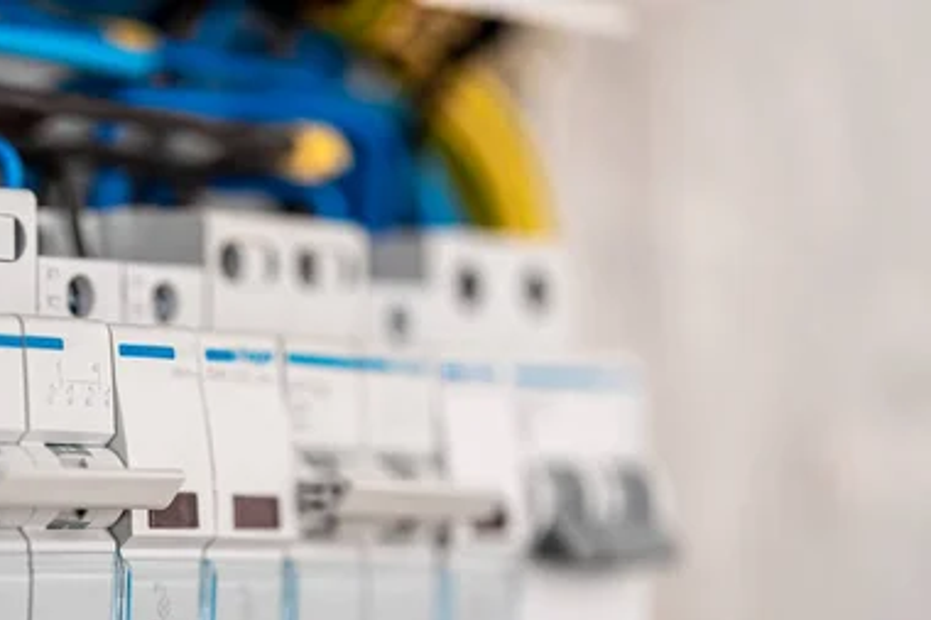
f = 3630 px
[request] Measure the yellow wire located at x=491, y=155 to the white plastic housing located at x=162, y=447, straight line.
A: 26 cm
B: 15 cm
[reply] B
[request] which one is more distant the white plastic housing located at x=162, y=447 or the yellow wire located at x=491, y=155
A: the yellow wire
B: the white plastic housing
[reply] A
